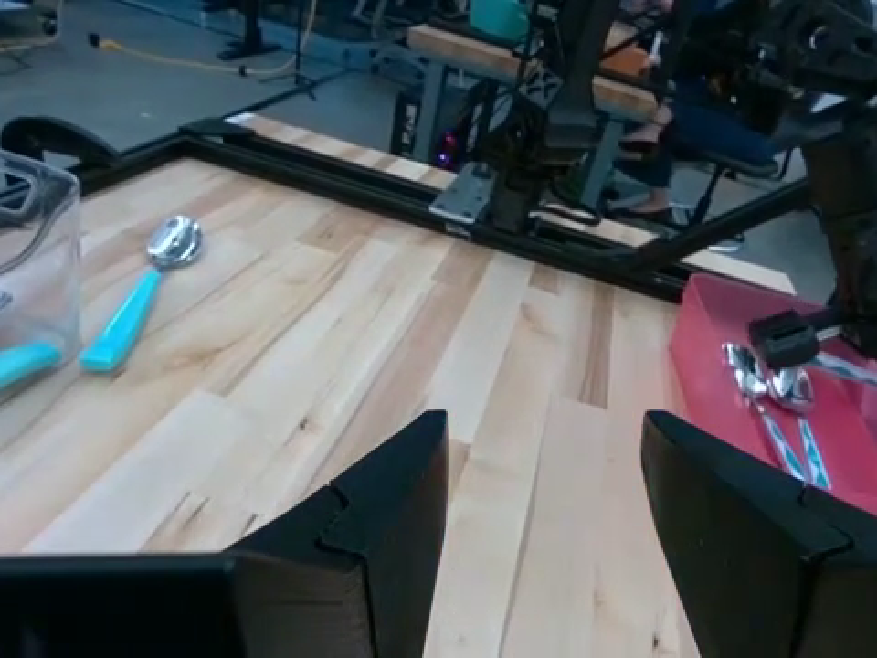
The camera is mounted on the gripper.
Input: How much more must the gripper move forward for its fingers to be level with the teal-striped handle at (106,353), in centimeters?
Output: 23.4
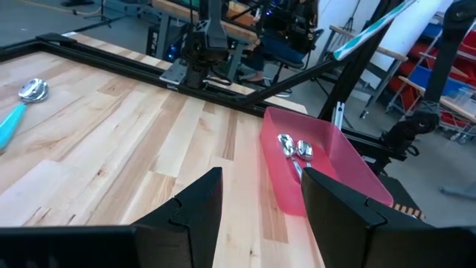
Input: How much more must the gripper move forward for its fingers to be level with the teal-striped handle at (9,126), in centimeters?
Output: 22.1
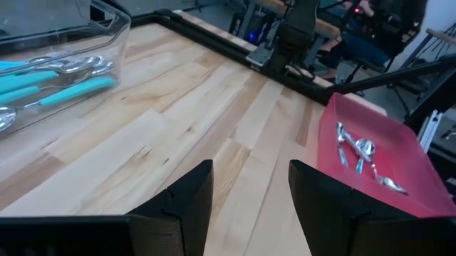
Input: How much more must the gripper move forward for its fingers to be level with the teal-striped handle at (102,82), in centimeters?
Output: 26.6
